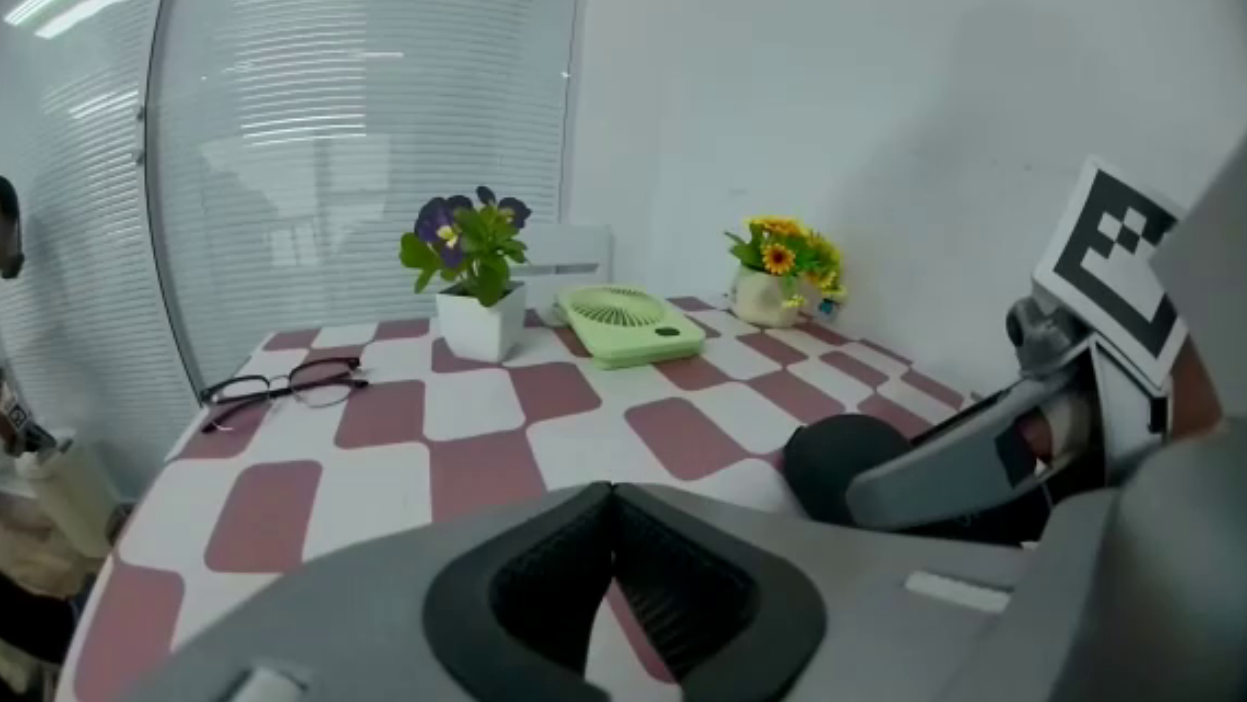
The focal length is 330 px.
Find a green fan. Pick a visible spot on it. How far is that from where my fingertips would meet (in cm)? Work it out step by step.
Where the fingertips would meet: pixel (634, 478), depth ≈ 11.0 cm
Green fan: pixel (623, 327), depth ≈ 33.4 cm
Ahead = object depth − fingertip depth = 33.4 − 11.0 = 22.4 cm
Right of the fingertips ≈ 0.4 cm
Down from the fingertips ≈ -5.2 cm
Total distance = √(ahead² + right² + down²) = √(22.4² + 0.4² + (-5.2)²) = 23.0 cm
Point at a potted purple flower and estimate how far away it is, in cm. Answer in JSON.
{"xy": [463, 242], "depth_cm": 24.8}
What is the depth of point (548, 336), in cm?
36.7
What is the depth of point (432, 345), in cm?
32.4
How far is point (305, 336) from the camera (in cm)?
31.0
